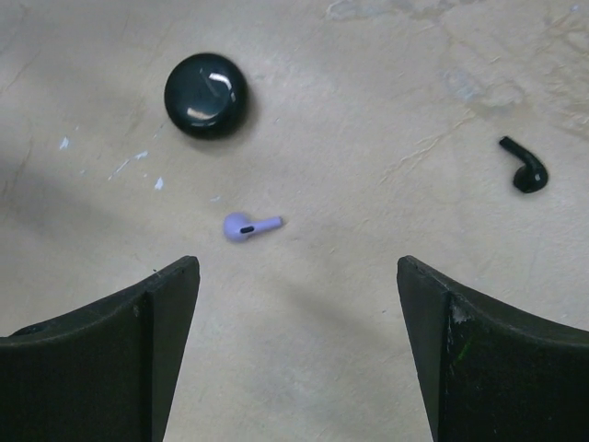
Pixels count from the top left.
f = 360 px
Could you tell me how far to the left or right the black earbud at <526, 169> is from the fingers, in mm? Leave out the unit. Count right as positive. Answer: +118
What direction, left or right, puts the gripper in line with the black round puck at <204, 95>? Answer: left
How far must I push the gripper forward so the fingertips line up with the black round puck at <204, 95>, in mm? Leave out the unit. Answer: 97
By how much, and which way, is the pale lilac earbud at <249, 226> off to the side of the gripper, in mm? Leave out the unit. Positive means right. Answer: -27
How far must the jaws travel forward to reach the level of the black earbud at <526, 169>, in mm? Leave out the unit. Answer: 57
how far forward along the approach axis is the pale lilac earbud at <249, 226> relative to the finger tips
(in mm) Leave out the unit. Answer: 44
